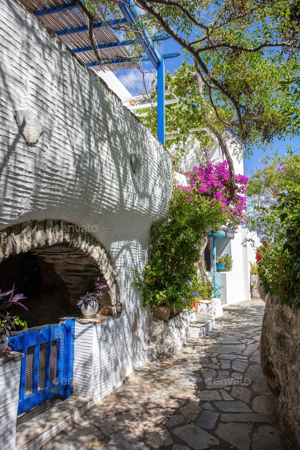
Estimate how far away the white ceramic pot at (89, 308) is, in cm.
400.4
